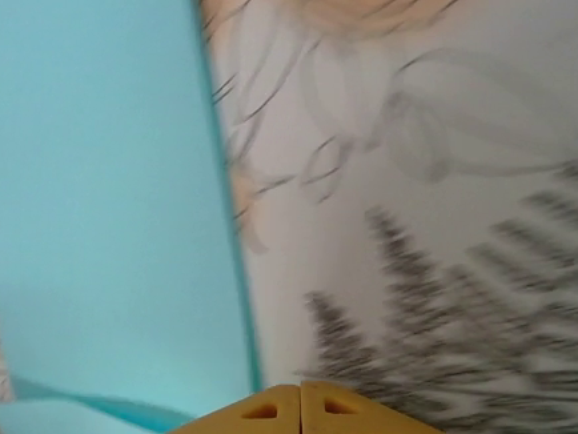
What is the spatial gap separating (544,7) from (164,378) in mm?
101

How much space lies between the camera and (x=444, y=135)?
0.072 meters

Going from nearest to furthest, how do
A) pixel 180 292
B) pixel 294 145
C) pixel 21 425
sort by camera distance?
pixel 294 145 < pixel 180 292 < pixel 21 425

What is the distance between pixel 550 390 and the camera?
71mm

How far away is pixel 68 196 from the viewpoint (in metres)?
0.123

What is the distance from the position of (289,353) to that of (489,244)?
0.042 metres

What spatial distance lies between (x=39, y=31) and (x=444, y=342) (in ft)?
0.347

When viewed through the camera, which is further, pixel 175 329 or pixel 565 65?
pixel 175 329

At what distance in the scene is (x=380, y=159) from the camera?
77 millimetres

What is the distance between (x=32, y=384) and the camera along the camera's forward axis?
0.503 ft

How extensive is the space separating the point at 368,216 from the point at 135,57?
56 millimetres

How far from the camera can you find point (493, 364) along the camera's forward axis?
0.074 meters

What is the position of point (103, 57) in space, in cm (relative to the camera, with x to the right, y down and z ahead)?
(-3.8, -3.2, 10.7)

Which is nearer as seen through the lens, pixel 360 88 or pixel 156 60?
pixel 360 88

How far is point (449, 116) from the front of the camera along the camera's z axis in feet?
0.231

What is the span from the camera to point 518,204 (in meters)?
0.068

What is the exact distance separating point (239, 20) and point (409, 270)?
4.9 cm

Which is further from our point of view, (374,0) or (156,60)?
(156,60)

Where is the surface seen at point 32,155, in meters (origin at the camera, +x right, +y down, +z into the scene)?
(-0.062, -0.015, 0.128)

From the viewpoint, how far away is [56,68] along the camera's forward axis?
116mm

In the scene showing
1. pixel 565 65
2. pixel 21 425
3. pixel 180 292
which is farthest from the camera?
pixel 21 425

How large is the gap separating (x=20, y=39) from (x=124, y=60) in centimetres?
3.6

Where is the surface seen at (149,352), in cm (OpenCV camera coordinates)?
(-3.1, 3.1, 11.8)
